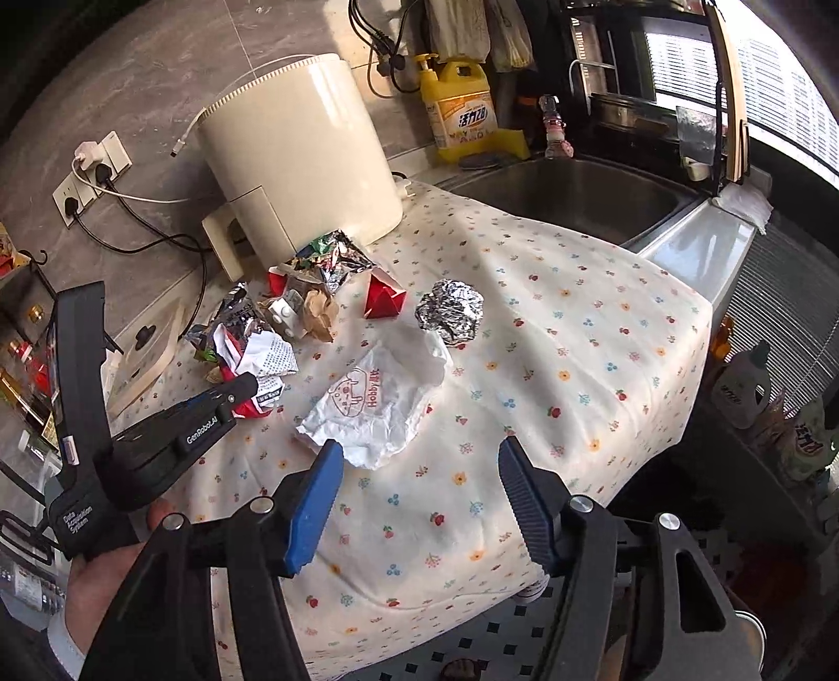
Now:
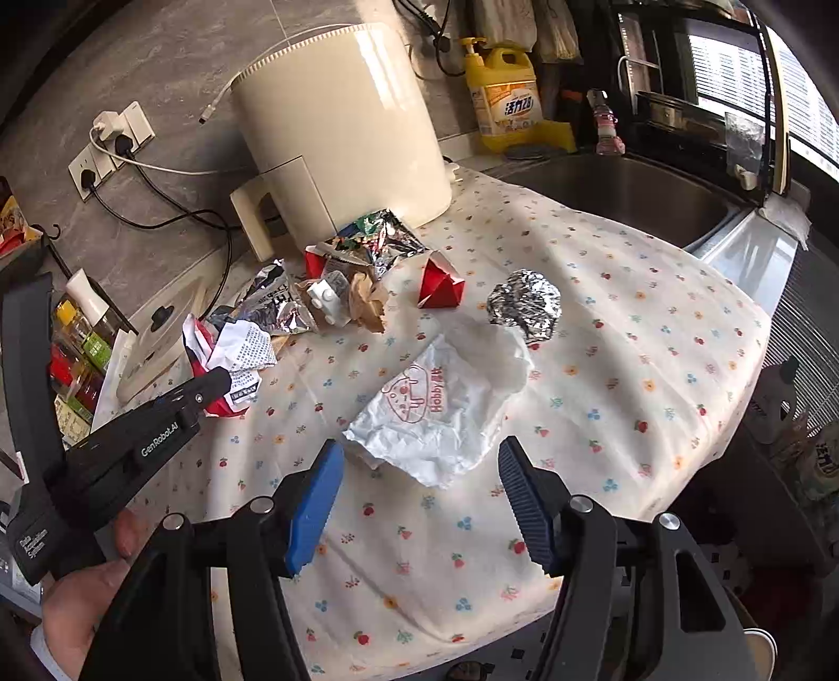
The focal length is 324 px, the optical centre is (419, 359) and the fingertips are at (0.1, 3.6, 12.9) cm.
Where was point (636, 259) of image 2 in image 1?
[567, 259]
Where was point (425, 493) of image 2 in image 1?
[362, 475]
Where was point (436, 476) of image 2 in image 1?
[366, 459]
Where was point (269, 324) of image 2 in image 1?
[235, 340]
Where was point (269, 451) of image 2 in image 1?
[239, 448]
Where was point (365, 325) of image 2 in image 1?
[317, 336]
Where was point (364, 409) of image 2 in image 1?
[313, 407]
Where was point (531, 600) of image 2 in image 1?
[454, 568]
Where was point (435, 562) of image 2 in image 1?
[370, 534]
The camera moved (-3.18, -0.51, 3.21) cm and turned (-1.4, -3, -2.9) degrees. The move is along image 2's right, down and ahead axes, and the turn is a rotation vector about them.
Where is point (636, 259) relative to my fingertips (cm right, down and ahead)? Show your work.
In image 1: (567, 259)
Lens distortion: too large to triangulate
Depth by eye ≈ 21.5 cm
Right of the camera ≈ 18.1 cm
Down from the camera ≈ -8.3 cm
Offset = (right, down, depth) − fingertips = (18.1, -8.3, 21.5) − (0.1, 3.6, 12.9) = (18.0, -11.9, 8.6) cm
Between the fingers? no
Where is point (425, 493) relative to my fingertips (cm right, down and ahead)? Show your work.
In image 1: (362, 475)
Lens distortion: too large to triangulate
Depth by eye ≈ 15.9 cm
Right of the camera ≈ 0.3 cm
Down from the camera ≈ 7.0 cm
Offset = (right, down, depth) − fingertips = (0.3, 7.0, 15.9) − (0.1, 3.6, 12.9) = (0.2, 3.4, 3.0) cm
Between the fingers? no
